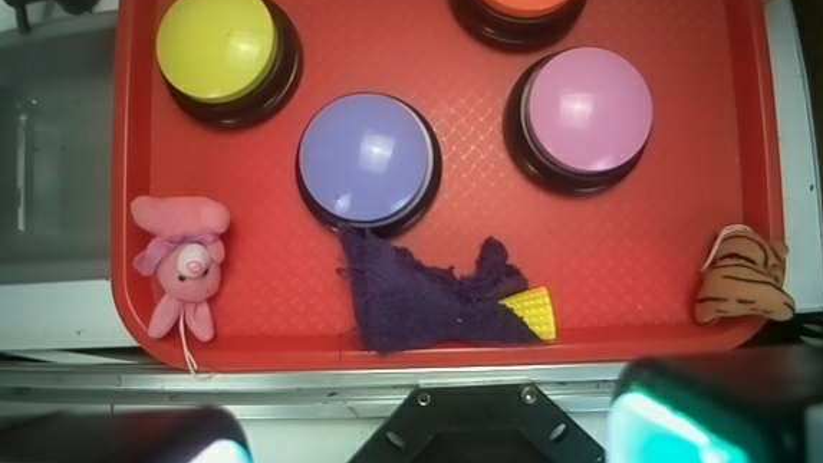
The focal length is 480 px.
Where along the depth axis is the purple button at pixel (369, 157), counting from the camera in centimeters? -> approx. 25.8 centimeters
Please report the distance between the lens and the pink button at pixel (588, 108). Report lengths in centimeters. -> approx. 25.7 centimeters
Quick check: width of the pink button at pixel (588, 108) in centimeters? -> approx. 7.2 centimeters
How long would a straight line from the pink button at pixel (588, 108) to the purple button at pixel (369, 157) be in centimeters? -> approx. 12.3 centimeters
